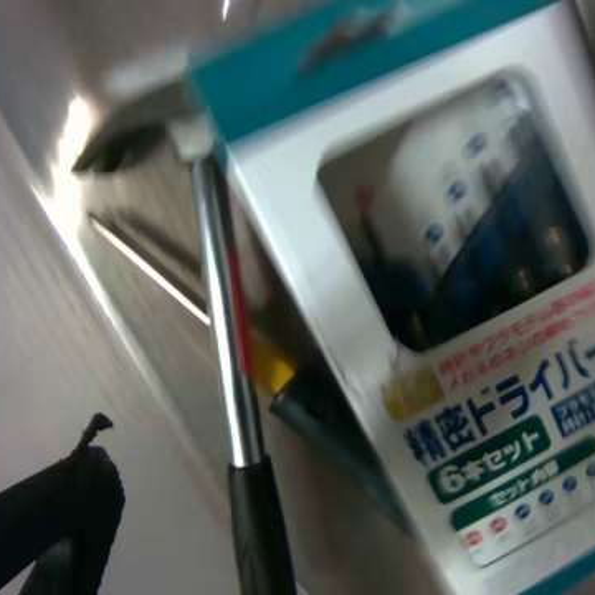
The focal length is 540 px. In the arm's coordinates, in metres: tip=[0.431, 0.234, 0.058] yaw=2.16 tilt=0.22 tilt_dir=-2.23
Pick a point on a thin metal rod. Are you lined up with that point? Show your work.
Thin metal rod: at (228, 314)
Going straight down, the gripper lands at: (379, 431)
Error right in the picture ≈ -0.042 m
Error up in the picture ≈ 0.018 m
Picture right, in the arm's axes = (cos(yaw), sin(yaw)) = (cos(2.16), sin(2.16)) = (-0.556, 0.831)
Picture up, in the arm's axes = (-sin(yaw), cos(yaw)) = (-0.831, -0.556)
Move = error right × picture right + error up × picture up = -0.042 × (-0.556, 0.831) + 0.018 × (-0.831, -0.556) = (0.008, -0.045) m
Target = tip + move = (0.431, 0.234) + (0.008, -0.045) = (0.439, 0.189) m
Length of the move = √(0.008² + (-0.045)²) = 0.046 m
Lined up (within 0.02 m)? 0.046 ≥ 0.02, so no
